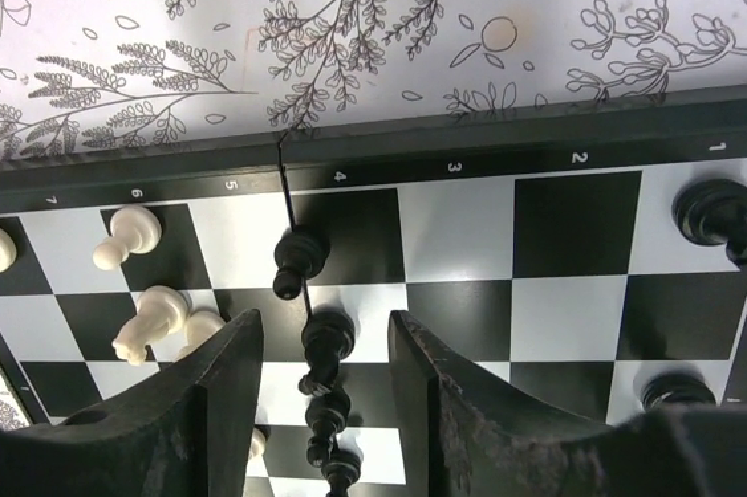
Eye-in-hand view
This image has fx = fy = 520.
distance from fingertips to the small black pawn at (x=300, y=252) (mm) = 22
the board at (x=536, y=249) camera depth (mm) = 148
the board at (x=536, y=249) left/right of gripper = right
